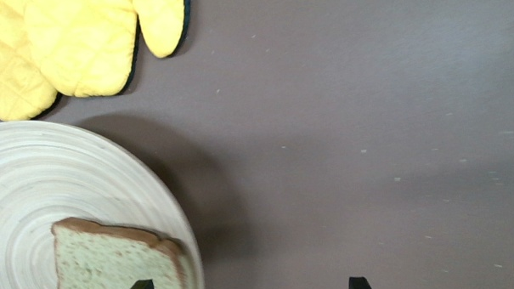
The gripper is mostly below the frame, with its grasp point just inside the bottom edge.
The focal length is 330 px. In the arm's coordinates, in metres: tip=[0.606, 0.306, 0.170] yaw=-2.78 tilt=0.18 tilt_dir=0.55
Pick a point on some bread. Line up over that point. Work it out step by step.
Bread: at (100, 260)
Where the gripper would land: (290, 199)
Error right in the image: about -0.153 m
Error up in the image: about -0.037 m
Image right, in the arm's axes = (cos(yaw), sin(yaw)) = (cos(-2.78), sin(-2.78)) = (-0.935, -0.354)
Image up, in the arm's axes = (-sin(yaw), cos(yaw)) = (0.354, -0.935)
Move = error right * image right + error up * image up = -0.153 * (-0.935, -0.354) + (-0.037) * (0.354, -0.935) = (0.130, 0.089) m
New position = tip + move = (0.606, 0.306) + (0.130, 0.089) = (0.736, 0.395) m
Length of the move = sqrt(0.130^2 + 0.089^2) = 0.158 m
Already lined up (within 0.02 m)? 0.158 >= 0.02, so no
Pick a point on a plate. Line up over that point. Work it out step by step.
Plate: at (61, 171)
Where the gripper would land: (290, 199)
Error right in the image: about -0.208 m
Error up in the image: about 0.034 m
Image right, in the arm's axes = (cos(yaw), sin(yaw)) = (cos(-2.78), sin(-2.78)) = (-0.935, -0.354)
Image up, in the arm's axes = (-sin(yaw), cos(yaw)) = (0.354, -0.935)
Move = error right * image right + error up * image up = -0.208 * (-0.935, -0.354) + 0.034 * (0.354, -0.935) = (0.207, 0.042) m
New position = tip + move = (0.606, 0.306) + (0.207, 0.042) = (0.813, 0.348) m
Length of the move = sqrt(0.207^2 + 0.042^2) = 0.211 m
Already lined up (within 0.02 m)? 0.211 >= 0.02, so no
